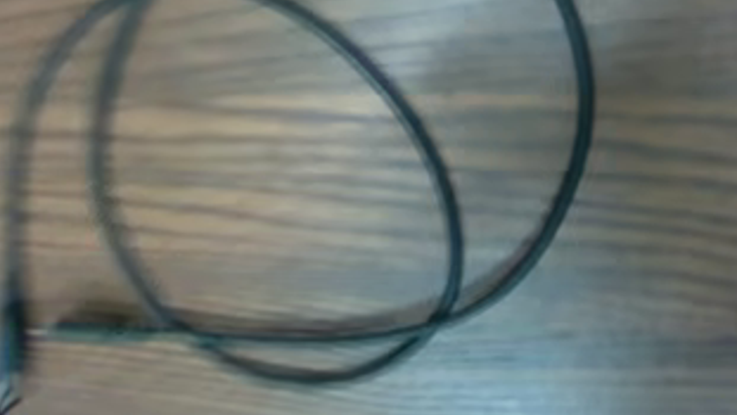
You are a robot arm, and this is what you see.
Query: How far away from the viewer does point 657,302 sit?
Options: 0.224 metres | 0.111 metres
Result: 0.224 metres
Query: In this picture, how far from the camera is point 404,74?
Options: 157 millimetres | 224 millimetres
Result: 224 millimetres
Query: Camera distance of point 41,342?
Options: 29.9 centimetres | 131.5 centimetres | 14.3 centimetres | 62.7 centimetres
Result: 29.9 centimetres
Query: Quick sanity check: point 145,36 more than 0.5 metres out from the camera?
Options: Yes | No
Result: No
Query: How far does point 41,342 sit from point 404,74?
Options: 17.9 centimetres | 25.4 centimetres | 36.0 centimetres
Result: 17.9 centimetres
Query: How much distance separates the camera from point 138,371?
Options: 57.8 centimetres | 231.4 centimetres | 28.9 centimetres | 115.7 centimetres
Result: 28.9 centimetres
